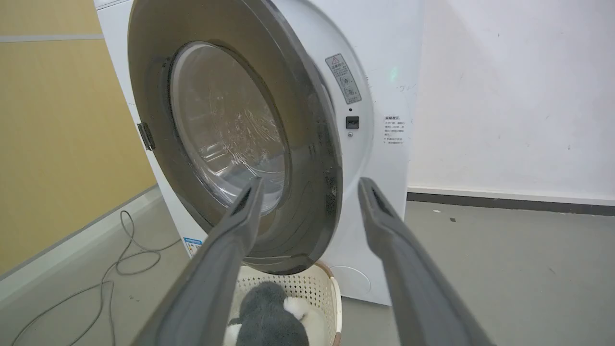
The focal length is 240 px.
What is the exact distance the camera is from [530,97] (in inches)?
28.45

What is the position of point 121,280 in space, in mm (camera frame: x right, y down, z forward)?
(-628, 370, 776)

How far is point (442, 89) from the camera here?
785mm

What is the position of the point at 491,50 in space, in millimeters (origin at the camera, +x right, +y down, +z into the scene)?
(571, -375, 700)

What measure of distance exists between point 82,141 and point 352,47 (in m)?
1.120

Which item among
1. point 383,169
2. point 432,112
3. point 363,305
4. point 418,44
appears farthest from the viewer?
point 432,112

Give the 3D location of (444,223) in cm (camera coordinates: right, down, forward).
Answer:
(51.6, 19.2, 86.9)

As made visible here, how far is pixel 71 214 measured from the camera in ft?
2.932

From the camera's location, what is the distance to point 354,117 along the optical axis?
411 millimetres

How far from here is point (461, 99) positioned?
781 millimetres

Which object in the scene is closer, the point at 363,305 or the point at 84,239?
the point at 363,305

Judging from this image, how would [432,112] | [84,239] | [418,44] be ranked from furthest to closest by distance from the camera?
[84,239], [432,112], [418,44]

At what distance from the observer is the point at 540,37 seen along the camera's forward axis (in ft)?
2.130

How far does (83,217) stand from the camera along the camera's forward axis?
0.934 meters

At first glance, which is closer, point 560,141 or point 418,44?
point 418,44

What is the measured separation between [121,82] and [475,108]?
40.27 inches

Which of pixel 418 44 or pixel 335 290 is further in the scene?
pixel 335 290

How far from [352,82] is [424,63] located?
1.758ft

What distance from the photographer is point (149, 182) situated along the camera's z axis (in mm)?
1187

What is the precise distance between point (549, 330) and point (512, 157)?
0.545 m

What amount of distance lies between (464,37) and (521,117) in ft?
1.070

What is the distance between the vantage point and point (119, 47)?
472mm

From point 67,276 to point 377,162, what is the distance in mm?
1141
